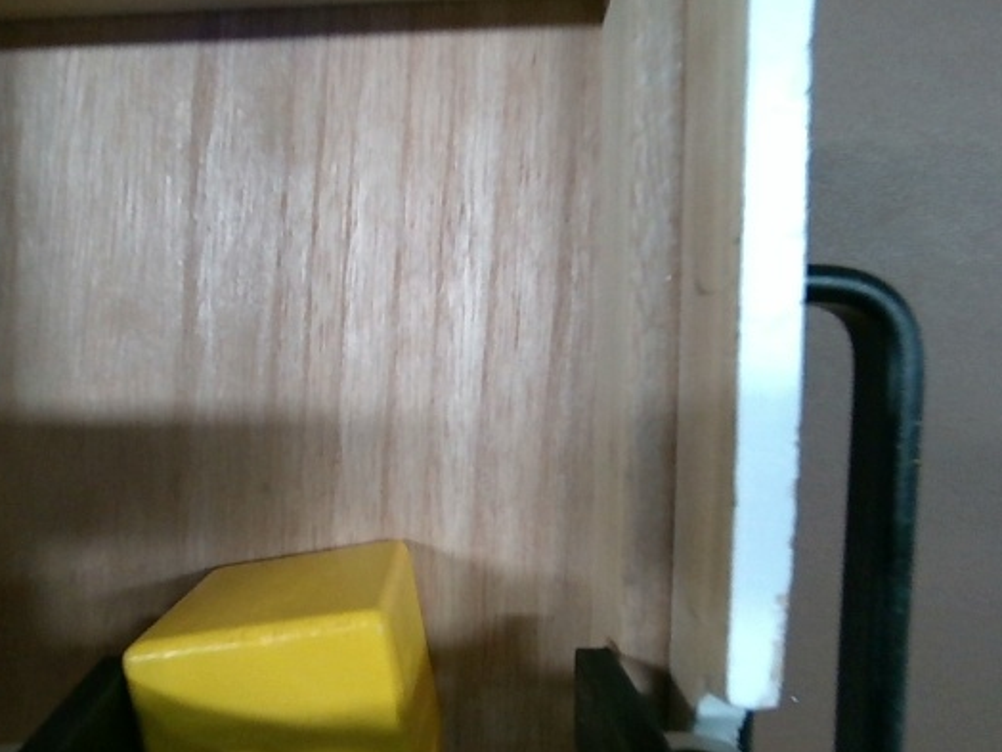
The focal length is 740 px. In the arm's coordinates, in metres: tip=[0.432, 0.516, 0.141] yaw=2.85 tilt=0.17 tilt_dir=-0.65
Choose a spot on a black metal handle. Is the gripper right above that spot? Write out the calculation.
Black metal handle: at (874, 508)
Spot straight below the gripper: (359, 662)
Gap right in the picture ≈ 0.099 m
Gap up in the picture ≈ 0.039 m
Picture right, in the arm's axes = (cos(yaw), sin(yaw)) = (cos(2.85), sin(2.85)) = (-0.958, 0.287)
Picture up, in the arm's axes = (-sin(yaw), cos(yaw)) = (-0.287, -0.958)
Move = gap right × picture right + gap up × picture up = 0.099 × (-0.958, 0.287) + 0.039 × (-0.287, -0.958) = (-0.106, -0.009) m
Goal = tip + move = (0.432, 0.516) + (-0.106, -0.009) = (0.326, 0.507) m
Distance to move = √((-0.106)² + (-0.009)²) = 0.106 m
Lined up (within 0.02 m)? 0.106 ≥ 0.02, so no
